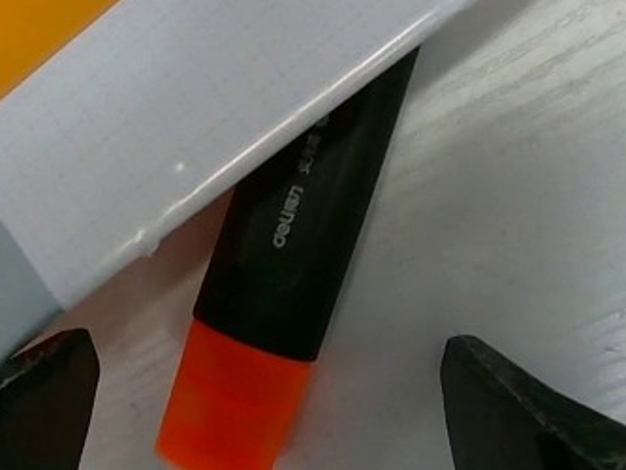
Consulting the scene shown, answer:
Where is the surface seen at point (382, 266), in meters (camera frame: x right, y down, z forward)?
(0.014, 0.006, 0.153)

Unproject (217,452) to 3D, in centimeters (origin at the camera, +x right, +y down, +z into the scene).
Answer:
(-2.0, 4.5, 15.0)

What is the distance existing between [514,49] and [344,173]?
4.0 cm

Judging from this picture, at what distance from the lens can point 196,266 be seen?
16.3cm

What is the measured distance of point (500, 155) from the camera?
0.145 m

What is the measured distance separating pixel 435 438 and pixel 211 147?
0.079 m

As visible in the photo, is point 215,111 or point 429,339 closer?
point 215,111

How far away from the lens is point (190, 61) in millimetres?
118

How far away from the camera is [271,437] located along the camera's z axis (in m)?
0.152

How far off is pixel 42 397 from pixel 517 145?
98mm

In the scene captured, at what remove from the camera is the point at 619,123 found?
0.457 ft

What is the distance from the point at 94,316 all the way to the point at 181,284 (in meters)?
0.024

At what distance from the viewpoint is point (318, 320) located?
0.487 feet

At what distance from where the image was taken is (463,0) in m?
0.114

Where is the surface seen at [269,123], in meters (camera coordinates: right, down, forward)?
(-0.007, -0.017, 0.116)

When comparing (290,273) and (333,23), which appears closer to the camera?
(333,23)

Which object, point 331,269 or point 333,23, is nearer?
point 333,23

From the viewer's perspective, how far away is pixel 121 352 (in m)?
0.169

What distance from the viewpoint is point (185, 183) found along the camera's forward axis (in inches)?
4.62

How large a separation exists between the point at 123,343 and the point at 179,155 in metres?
0.068

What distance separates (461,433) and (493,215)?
0.140ft
